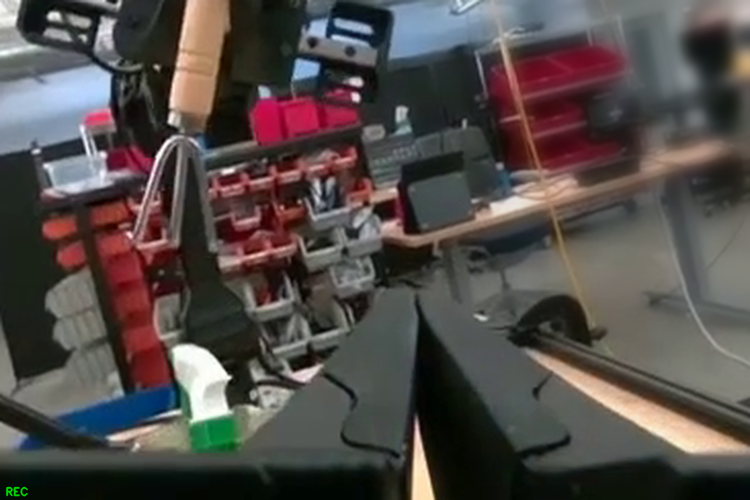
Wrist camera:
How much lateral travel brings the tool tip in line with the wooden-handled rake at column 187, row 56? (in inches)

2.9in to the left

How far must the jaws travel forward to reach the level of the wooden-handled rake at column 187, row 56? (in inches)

6.9in

